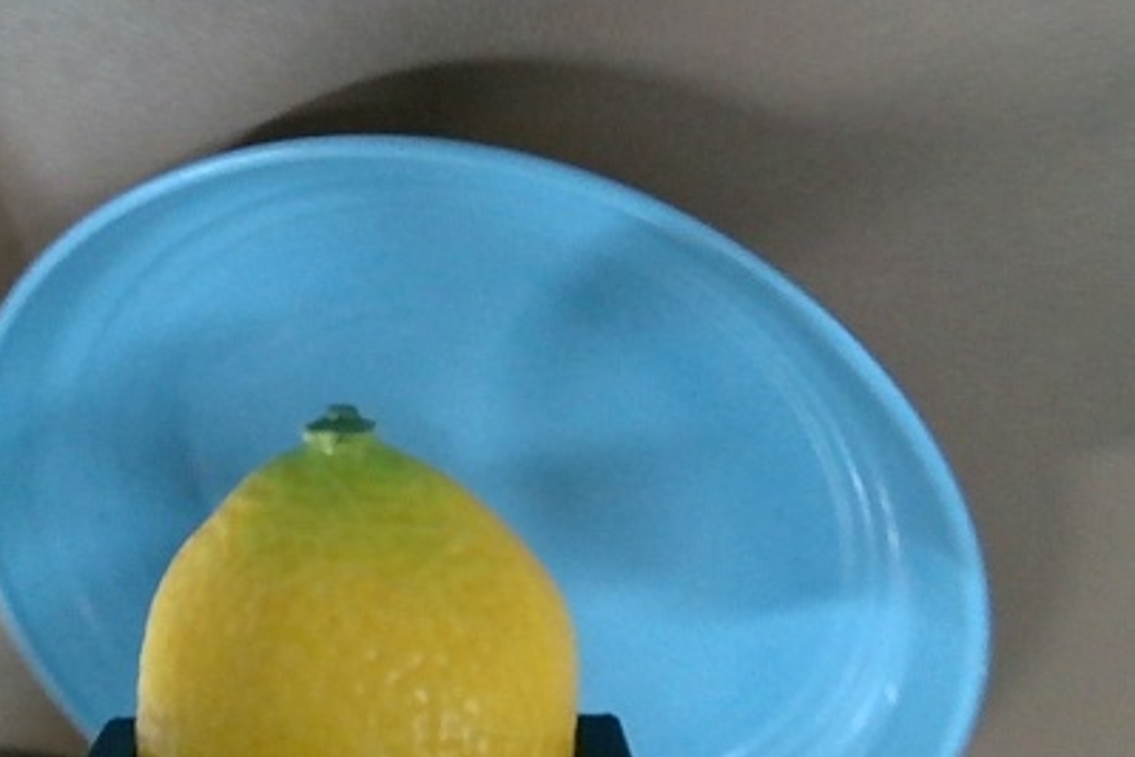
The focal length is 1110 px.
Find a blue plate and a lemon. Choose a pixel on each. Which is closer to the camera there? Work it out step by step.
Blue plate: at (743, 510), depth ≈ 21.1 cm
Lemon: at (356, 667), depth ≈ 13.6 cm
Compare the depths: 13.6 < 21.1
Closer: lemon
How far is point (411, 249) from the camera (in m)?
0.20
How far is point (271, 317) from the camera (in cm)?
22.2
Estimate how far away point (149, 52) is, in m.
0.21
